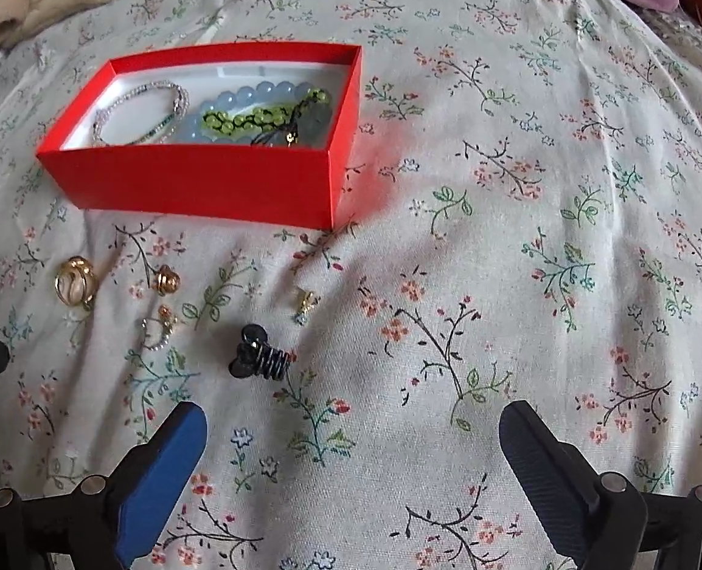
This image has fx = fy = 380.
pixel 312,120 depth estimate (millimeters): 164
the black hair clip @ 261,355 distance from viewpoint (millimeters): 156
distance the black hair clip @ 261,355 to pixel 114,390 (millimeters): 83
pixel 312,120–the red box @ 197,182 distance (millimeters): 63
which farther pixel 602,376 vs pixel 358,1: pixel 358,1
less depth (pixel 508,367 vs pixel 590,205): pixel 508,367
